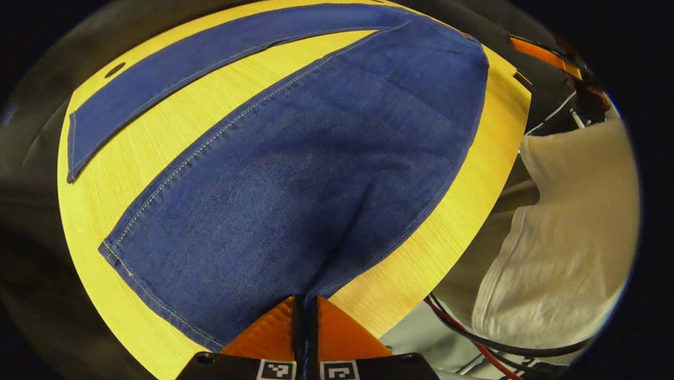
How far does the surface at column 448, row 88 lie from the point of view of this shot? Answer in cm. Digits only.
21.9
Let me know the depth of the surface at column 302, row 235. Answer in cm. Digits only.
14.0
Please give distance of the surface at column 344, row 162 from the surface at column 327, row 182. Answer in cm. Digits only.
2.2
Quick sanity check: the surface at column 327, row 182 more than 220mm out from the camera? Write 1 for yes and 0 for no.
0
